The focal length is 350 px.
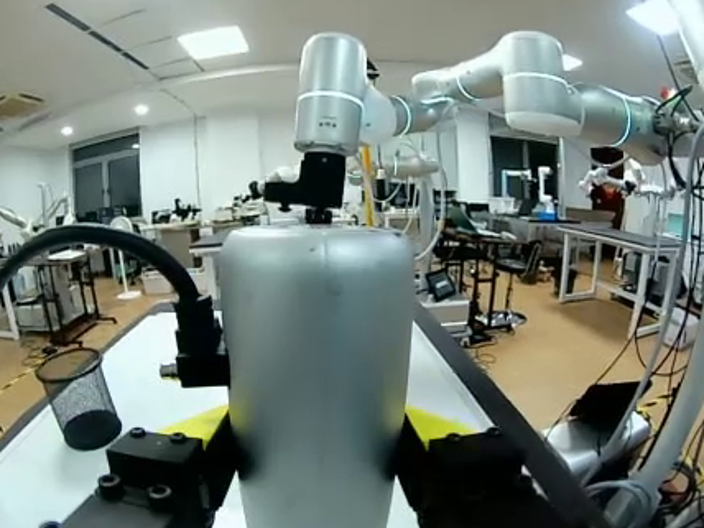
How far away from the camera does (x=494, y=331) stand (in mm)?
2498

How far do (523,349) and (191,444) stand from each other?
247.7 cm

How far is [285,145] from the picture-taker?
506.5cm

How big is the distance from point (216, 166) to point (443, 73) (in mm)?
4954

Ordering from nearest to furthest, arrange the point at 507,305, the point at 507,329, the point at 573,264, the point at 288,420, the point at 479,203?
the point at 288,420
the point at 507,329
the point at 507,305
the point at 573,264
the point at 479,203

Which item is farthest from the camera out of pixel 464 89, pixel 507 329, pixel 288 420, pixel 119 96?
pixel 119 96

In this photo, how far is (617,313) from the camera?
2678 mm

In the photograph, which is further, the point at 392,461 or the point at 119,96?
the point at 119,96

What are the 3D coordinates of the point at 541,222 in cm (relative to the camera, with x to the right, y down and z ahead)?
(223.6, -50.5, 363.8)

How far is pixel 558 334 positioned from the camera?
232.7 centimetres

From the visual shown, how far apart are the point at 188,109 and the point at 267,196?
522.8 centimetres

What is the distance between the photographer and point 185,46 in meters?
2.596

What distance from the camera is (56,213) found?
294.2 centimetres

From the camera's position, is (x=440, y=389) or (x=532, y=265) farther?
(x=532, y=265)

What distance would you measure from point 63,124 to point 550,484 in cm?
595.6

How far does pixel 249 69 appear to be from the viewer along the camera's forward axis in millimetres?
3451

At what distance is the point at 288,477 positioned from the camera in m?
0.080

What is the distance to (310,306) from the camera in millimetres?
76

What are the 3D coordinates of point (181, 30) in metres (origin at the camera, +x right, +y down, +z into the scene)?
(-1.428, -2.107, 2.288)

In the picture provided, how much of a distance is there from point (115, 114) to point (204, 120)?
147.6 cm

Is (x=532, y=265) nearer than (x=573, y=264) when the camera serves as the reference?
Yes

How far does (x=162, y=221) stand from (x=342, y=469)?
5.127 m

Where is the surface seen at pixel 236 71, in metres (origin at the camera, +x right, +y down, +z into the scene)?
(-1.283, -2.260, 3.431)
